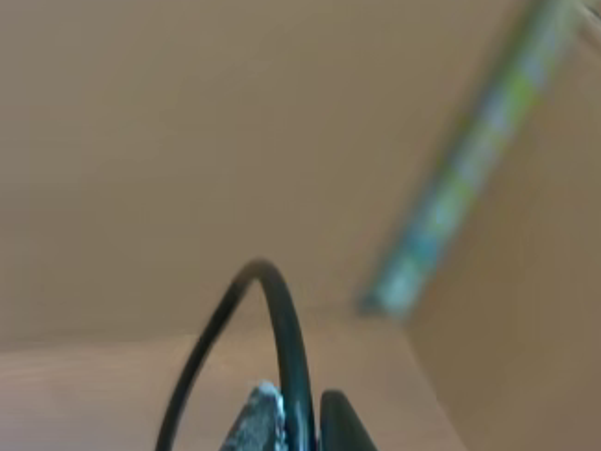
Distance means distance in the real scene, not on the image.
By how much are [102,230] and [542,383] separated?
1.483ft

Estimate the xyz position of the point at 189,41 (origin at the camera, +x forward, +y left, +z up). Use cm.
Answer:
(45.1, 8.4, 14.0)

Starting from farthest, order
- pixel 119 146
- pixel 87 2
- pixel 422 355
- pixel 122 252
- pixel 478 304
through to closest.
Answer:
1. pixel 422 355
2. pixel 478 304
3. pixel 122 252
4. pixel 119 146
5. pixel 87 2

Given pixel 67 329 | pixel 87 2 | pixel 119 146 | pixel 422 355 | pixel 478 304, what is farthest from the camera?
pixel 422 355

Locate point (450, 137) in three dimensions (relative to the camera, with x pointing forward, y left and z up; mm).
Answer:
(610, -154, 90)

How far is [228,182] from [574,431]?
1.316 ft

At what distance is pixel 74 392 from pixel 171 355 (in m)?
0.106

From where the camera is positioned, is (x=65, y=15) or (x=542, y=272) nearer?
(x=65, y=15)

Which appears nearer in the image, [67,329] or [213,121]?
[213,121]

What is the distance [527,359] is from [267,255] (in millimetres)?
290

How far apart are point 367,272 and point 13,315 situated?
37.9cm

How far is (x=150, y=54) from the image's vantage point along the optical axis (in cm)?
44.9

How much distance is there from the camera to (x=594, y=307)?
543 mm

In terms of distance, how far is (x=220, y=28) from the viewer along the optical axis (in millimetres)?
452

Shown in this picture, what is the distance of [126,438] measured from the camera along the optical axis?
59.4 cm

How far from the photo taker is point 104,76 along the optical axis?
450 millimetres

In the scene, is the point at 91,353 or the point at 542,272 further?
the point at 91,353

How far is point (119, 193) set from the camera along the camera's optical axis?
1.721 feet

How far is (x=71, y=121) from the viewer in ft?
1.525

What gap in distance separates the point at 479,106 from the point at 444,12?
0.124m

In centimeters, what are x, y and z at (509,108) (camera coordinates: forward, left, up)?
(60.3, -21.4, 12.0)

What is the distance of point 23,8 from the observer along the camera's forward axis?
1.308 ft

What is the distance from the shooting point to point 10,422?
57.6 cm
